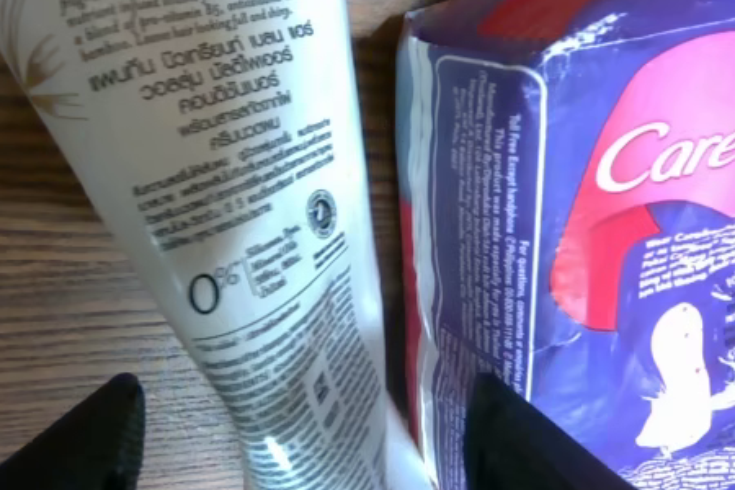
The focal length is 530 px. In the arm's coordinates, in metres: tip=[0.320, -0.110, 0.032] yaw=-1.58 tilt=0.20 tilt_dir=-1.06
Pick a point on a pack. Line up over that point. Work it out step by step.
Pack: at (608, 102)
Spot straight below the gripper: (291, 402)
Offset right in the picture ≈ 0.039 m
Offset up in the picture ≈ 0.055 m
Picture right, in the arm's axes = (cos(yaw), sin(yaw)) = (cos(-1.58), sin(-1.58)) = (-0.009, -1.000)
Picture up, in the arm's axes = (-sin(yaw), cos(yaw)) = (1.000, -0.009)
Move = offset right × picture right + offset up × picture up = 0.039 × (-0.009, -1.000) + 0.055 × (1.000, -0.009) = (0.055, -0.039) m
Target = tip + move = (0.320, -0.110) + (0.055, -0.039) = (0.375, -0.149) m
Length of the move = √(0.055² + (-0.039)²) = 0.067 m
Lined up already (within 0.02 m)? 0.067 ≥ 0.02, so no
